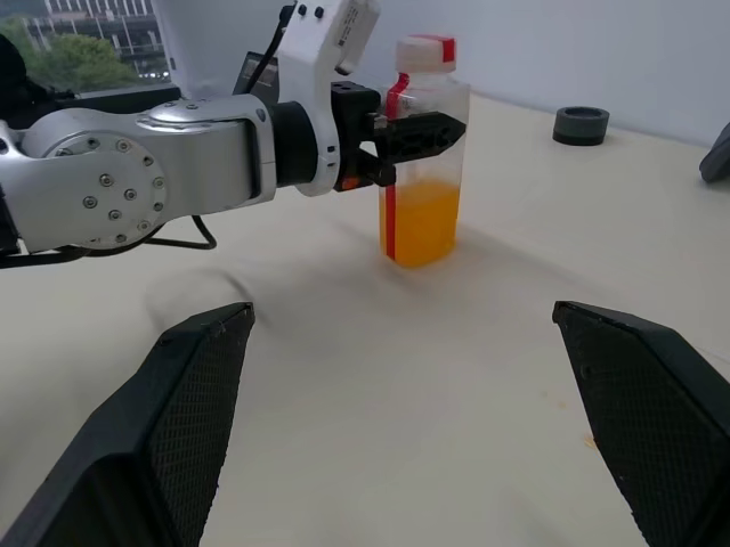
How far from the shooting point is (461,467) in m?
0.22

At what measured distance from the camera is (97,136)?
0.21 meters

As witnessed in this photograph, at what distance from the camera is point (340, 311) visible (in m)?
0.32

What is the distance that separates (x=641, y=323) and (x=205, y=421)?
77 millimetres

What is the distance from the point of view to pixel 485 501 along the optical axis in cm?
20.1

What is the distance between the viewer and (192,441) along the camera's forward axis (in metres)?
0.07

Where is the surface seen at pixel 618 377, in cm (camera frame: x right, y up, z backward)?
(4.6, -1.8, -7.8)

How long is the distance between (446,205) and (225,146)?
176 mm

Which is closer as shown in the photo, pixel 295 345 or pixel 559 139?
pixel 295 345

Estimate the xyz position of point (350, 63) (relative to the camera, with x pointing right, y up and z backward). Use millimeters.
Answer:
(-4, 126, -267)

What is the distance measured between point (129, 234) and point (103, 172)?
34 millimetres

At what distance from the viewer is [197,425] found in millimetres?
71

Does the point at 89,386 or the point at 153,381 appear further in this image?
the point at 89,386

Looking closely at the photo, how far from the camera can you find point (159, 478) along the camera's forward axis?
0.196ft

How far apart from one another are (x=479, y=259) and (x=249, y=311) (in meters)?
0.30

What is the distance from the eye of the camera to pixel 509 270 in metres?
0.35

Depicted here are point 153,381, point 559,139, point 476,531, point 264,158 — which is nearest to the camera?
point 153,381

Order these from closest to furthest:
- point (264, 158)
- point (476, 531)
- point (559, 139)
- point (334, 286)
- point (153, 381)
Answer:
1. point (153, 381)
2. point (476, 531)
3. point (264, 158)
4. point (334, 286)
5. point (559, 139)

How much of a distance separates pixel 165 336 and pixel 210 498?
0.093 feet

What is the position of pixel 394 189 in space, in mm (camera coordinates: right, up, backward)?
(27, 60, -323)

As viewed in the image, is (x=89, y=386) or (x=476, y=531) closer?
(x=476, y=531)

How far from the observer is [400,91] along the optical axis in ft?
0.95

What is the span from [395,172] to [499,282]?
0.12 meters
